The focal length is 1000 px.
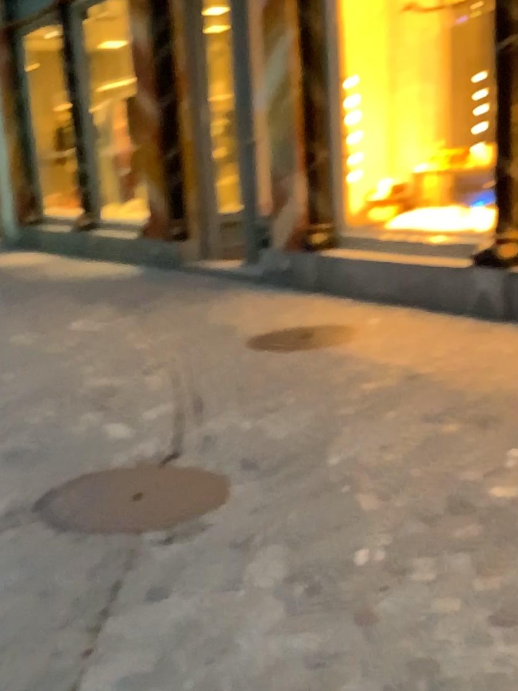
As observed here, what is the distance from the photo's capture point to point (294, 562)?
302 centimetres

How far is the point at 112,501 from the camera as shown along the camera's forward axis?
367 cm

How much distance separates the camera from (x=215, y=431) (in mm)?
4446

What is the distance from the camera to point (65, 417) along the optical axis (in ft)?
15.6

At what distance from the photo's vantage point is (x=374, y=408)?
4.55 m

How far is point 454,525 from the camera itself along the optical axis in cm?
318

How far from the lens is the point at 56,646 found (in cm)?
259

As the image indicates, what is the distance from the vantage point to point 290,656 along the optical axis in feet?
8.04
